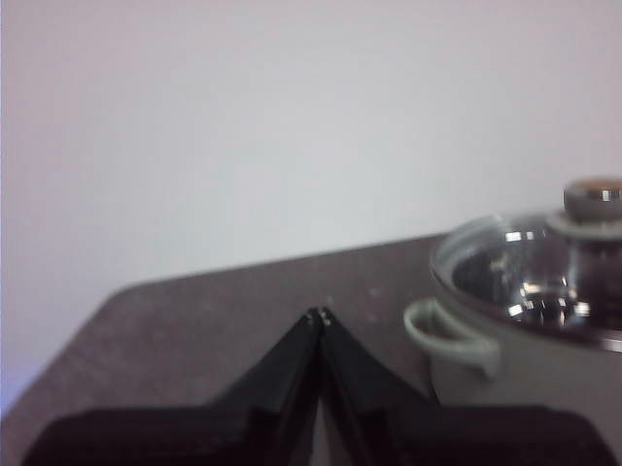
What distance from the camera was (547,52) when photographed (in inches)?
29.72

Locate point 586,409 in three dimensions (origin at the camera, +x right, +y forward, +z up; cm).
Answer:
(14.9, 24.5, -9.8)

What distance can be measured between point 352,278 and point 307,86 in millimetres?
332

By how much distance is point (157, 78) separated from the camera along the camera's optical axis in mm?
727

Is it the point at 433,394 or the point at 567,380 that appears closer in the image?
the point at 567,380

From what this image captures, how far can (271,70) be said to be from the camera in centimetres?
73.7

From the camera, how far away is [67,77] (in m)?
0.715

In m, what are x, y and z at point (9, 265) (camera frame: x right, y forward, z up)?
(-0.552, 0.791, -0.057)

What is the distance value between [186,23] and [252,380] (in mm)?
742

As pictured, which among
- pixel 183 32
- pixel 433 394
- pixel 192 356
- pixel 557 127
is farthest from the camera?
pixel 557 127

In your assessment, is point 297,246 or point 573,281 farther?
point 297,246

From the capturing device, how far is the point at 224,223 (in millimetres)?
812

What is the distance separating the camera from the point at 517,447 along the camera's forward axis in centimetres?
5.2

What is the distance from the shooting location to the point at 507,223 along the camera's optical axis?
42.9 cm

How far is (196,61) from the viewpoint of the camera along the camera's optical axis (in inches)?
28.51

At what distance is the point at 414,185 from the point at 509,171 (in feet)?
0.588

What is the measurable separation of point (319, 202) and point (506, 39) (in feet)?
1.377

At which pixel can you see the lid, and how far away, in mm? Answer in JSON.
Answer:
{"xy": [531, 277], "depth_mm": 419}
